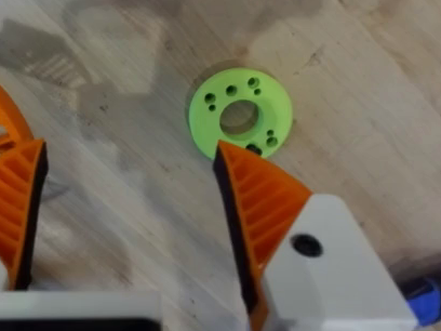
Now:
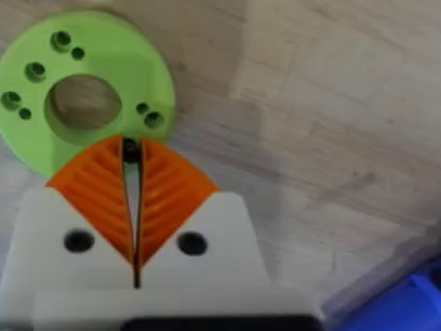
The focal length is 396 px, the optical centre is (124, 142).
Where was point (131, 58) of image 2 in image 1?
[280, 105]
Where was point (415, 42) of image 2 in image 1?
[411, 158]
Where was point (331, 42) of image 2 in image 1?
[371, 140]
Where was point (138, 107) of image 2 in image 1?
[268, 131]
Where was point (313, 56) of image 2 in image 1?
[360, 144]
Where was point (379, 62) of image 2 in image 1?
[390, 161]
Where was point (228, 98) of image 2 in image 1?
[308, 148]
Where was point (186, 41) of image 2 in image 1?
[303, 109]
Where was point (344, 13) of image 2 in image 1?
[384, 129]
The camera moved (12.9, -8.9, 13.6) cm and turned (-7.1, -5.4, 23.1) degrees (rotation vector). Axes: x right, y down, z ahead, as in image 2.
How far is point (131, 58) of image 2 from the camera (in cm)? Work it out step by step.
In image 1: (280, 105)
Lens distortion: small
With the camera's turn undone = (280, 105) rotated by (7.1, 5.4, -23.1) degrees = (290, -17)
Disparity in x = 290 - 131 = 159 px
Pixels from centre = 290 - 124 = 166 px
Depth = (focal length * move right - pixels from centre * move ahead) / disparity = (396 * 12.9 - 166 * 13.6) / 159 = (5108.4 - 2257.6) / 159 = 2850.8 / 159 = 17.9 cm
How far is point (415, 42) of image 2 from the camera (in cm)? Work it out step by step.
In image 1: (411, 158)
Lens distortion: small
With the camera's turn undone = (411, 158) rotated by (7.1, 5.4, -23.1) degrees = (449, -24)
Disparity in y = -24 - 42 = -66 px
Pixels from centre = -24 - 142 = -166 px
Depth = (focal length * move down - pixels from centre * move ahead) / disparity = (396 * (-8.9) - (-166) * 13.6) / (-66) = (-3524.4 - (-2257.6)) / (-66) = -1266.8 / (-66) = 19.2 cm
